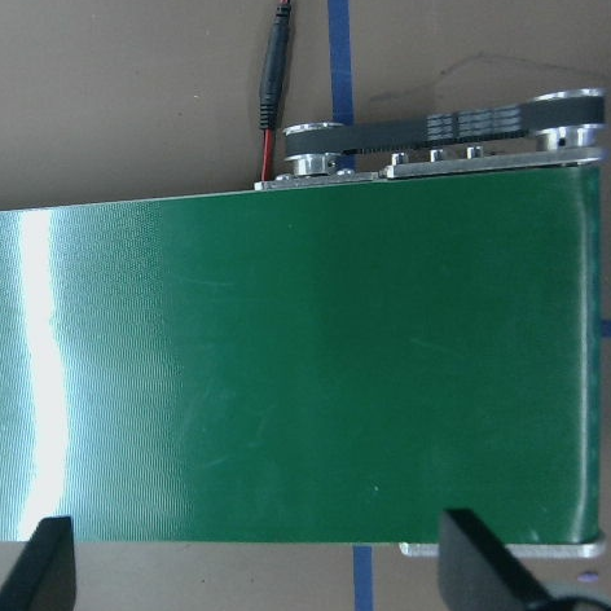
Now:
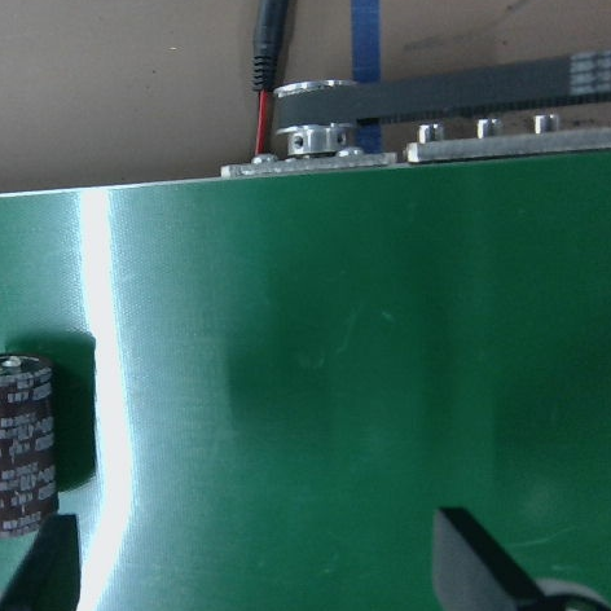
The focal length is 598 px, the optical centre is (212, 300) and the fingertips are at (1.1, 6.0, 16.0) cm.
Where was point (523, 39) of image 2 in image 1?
[453, 94]
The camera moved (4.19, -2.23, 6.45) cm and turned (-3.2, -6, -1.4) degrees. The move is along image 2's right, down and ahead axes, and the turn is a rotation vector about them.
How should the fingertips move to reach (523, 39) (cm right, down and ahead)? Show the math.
Same point in image 1: (453, 94)
Lens distortion: small, but the parallax is too slight for a reliable depth
Depth ≈ 20.7 cm
Right of the camera = (x - centre x) · depth / focal length = (523 - 212) · 20.7 / 598 = 10.8 cm
Down from the camera = (y - centre y) · depth / focal length = (39 - 300) · 20.7 / 598 = -9.0 cm
Offset = (right, down, depth) - fingertips = (10.8, -9.0, 20.7) - (1.1, 6.0, 16.0) = (9.7, -15.0, 4.7) cm
Between the fingers? no
